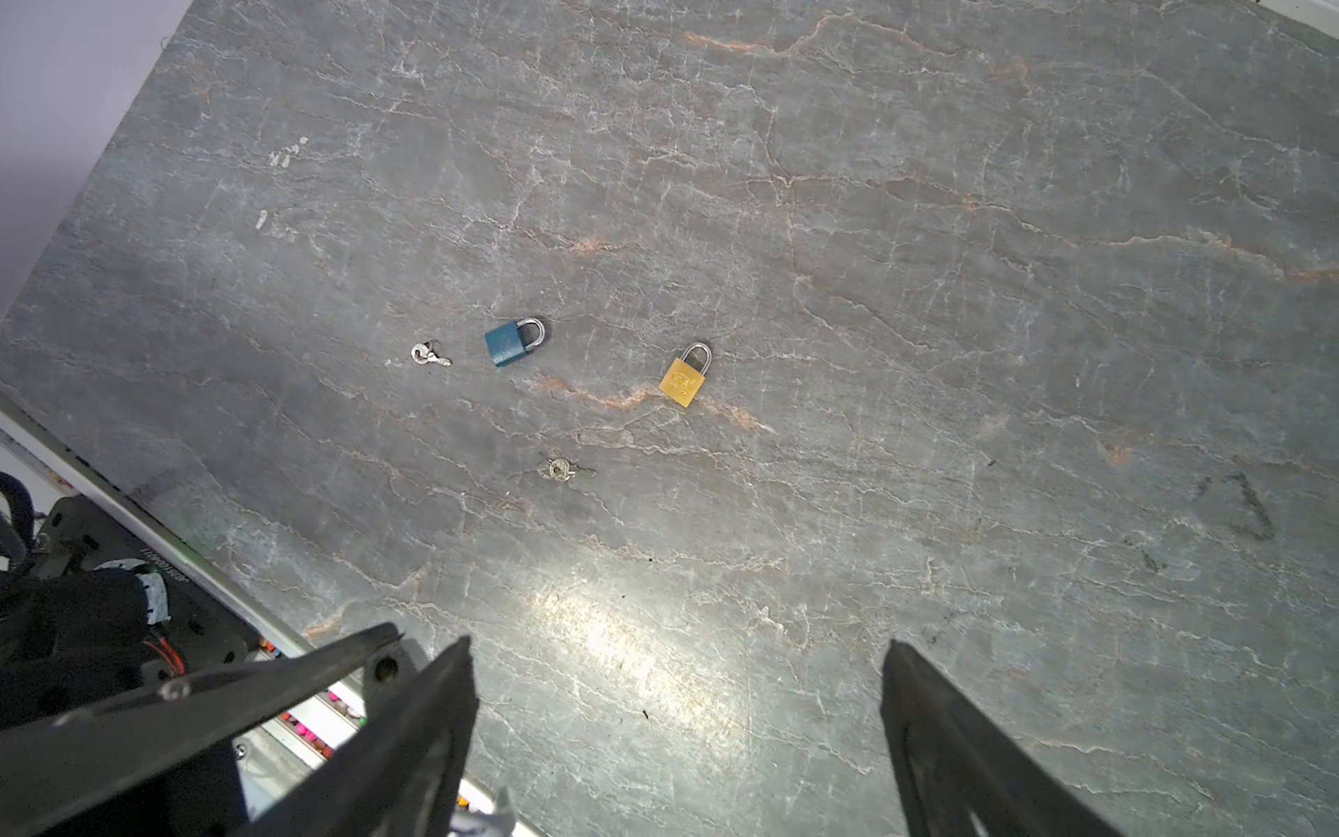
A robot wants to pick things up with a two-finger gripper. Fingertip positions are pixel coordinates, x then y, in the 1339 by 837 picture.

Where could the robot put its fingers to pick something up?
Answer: [[508, 312], [532, 370]]

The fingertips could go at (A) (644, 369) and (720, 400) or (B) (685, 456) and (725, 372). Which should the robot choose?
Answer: A

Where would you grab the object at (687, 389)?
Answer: [[658, 356], [717, 389]]

